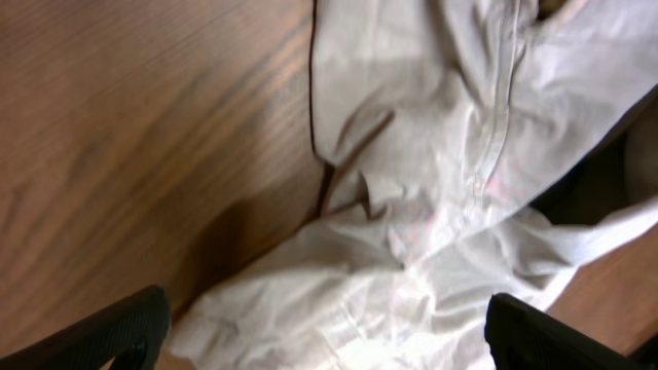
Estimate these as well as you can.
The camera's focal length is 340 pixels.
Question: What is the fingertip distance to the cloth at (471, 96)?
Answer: 8.5 inches

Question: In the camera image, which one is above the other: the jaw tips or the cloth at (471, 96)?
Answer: the cloth at (471, 96)

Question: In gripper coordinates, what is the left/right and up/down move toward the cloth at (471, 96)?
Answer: right 4.2 inches, up 0.9 inches

